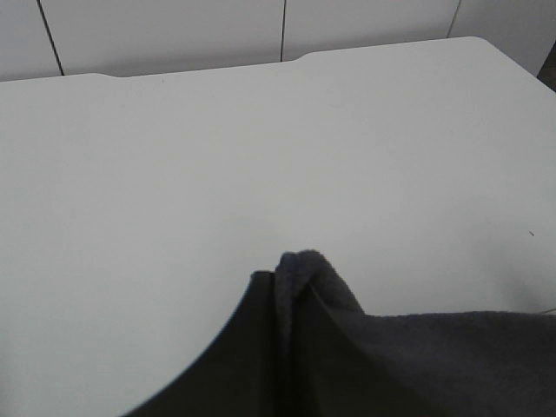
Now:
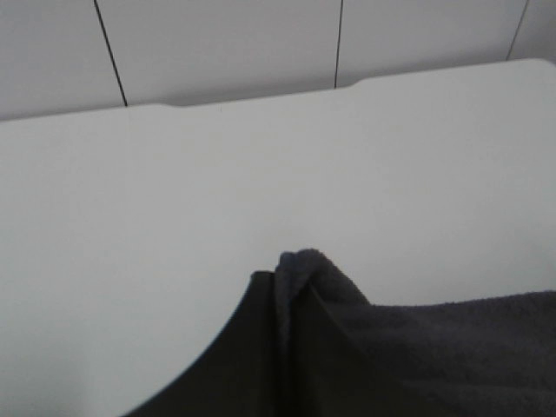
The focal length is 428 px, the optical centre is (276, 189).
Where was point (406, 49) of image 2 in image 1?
[350, 23]
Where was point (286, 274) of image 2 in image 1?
on the gripper
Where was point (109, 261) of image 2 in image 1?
[41, 236]
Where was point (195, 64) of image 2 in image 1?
[135, 33]
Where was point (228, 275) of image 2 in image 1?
[165, 248]
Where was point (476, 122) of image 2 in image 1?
[413, 98]
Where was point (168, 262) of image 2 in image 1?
[104, 236]
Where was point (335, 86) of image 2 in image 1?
[281, 59]
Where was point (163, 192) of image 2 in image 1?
[100, 165]
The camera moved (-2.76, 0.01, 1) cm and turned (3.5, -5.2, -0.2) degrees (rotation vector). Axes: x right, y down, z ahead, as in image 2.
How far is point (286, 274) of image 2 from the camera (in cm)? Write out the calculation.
In image 1: it moves with the camera, so can't triangulate
Depth ≈ 11.2 cm
